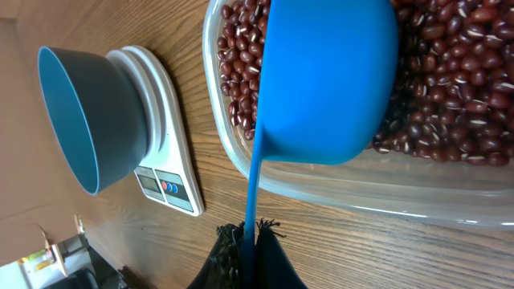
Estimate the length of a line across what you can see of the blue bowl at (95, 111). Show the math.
Actual size ≈ 13.6 cm
Opposite edges: (69, 51), (122, 177)
Size in pixels = √((122 - 69)² + (177 - 51)²) = 137 px
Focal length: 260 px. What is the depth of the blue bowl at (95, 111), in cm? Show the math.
Depth = focal length × actual size / size in pixels = 260 × 13.6 / 137 = 25.8 cm
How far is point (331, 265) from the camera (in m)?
0.224
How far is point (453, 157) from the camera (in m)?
0.108
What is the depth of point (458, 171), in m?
0.113
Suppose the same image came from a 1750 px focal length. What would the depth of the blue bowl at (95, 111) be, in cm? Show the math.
Depth = focal length × actual size / size in pixels = 1750 × 13.6 / 137 = 173.7 cm
